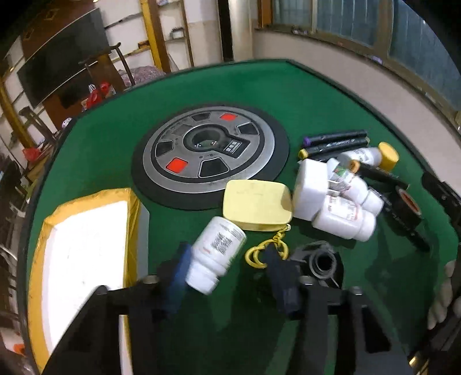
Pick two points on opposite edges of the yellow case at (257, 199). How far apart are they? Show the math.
Actual size ≈ 4.9 cm
Endpoints: (256, 230), (259, 180)
Size in pixels = √((259 - 256)² + (230 - 180)²) = 50 px
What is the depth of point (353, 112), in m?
0.289
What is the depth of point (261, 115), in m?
0.273
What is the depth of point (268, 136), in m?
0.240
